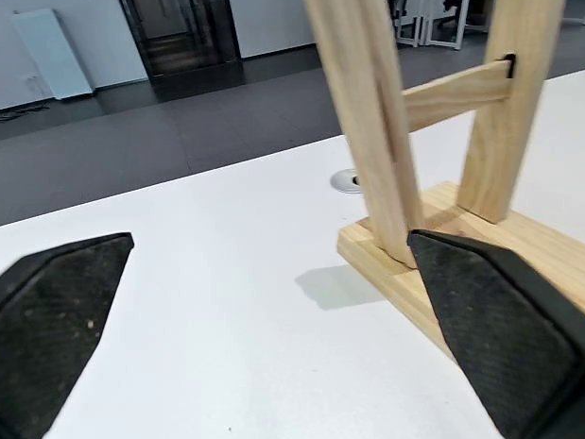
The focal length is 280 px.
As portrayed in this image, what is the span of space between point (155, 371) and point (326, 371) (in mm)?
127

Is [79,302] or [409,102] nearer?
[79,302]

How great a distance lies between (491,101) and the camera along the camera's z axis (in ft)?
0.716

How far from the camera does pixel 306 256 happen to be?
29.7cm

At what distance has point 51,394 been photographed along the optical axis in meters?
0.061

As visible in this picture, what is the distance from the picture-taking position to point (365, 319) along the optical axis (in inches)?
8.92

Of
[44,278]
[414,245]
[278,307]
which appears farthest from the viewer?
[278,307]

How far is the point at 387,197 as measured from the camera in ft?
0.661

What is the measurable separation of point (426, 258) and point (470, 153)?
0.748 feet

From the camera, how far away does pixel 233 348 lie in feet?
0.714

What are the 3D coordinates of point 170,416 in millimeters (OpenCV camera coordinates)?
(-80, 130, 182)

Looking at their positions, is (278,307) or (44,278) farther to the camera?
(278,307)

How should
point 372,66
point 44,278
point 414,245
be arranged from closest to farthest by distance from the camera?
1. point 44,278
2. point 414,245
3. point 372,66

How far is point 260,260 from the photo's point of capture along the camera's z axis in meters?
0.301

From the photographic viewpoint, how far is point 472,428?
16.1cm

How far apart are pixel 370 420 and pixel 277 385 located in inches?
2.45

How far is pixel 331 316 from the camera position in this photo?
23.2 centimetres

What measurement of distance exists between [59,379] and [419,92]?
0.687 feet

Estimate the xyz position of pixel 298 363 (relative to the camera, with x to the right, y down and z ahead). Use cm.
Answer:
(0.4, 10.4, 20.3)

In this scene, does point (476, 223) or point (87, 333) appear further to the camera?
point (476, 223)

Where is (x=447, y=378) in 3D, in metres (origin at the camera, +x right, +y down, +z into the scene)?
(0.101, 0.104, 0.184)

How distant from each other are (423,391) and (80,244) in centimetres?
20.2

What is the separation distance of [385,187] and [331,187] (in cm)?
21.3
